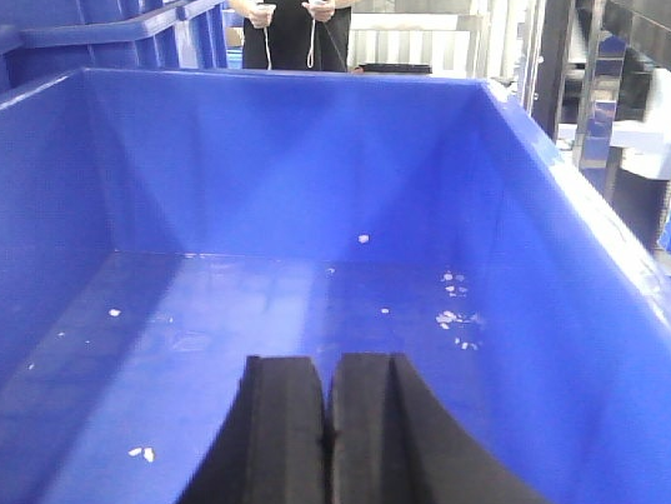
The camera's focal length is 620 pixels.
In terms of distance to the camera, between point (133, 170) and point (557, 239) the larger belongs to point (133, 170).
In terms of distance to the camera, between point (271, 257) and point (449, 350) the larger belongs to point (271, 257).
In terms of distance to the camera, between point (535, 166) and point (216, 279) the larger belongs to point (216, 279).
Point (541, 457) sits 29.7 cm from the camera.
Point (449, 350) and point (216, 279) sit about 20.2 cm from each other.
